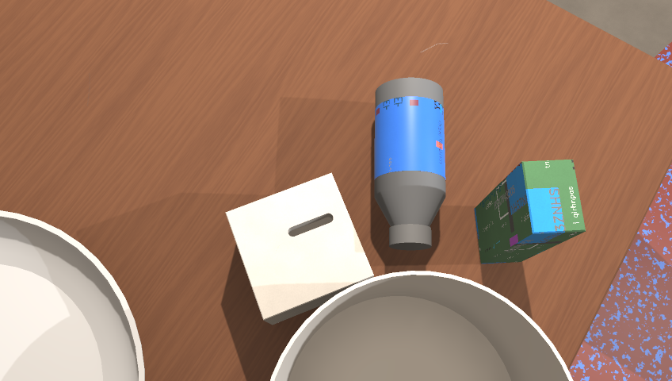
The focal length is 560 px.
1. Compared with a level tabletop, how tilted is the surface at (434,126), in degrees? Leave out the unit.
37
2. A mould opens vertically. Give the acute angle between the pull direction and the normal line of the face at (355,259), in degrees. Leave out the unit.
0
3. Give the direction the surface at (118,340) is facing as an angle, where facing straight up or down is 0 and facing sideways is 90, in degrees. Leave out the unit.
28
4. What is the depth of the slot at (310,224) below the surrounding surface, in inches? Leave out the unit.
0.4
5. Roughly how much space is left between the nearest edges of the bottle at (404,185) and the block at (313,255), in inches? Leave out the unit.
0.9
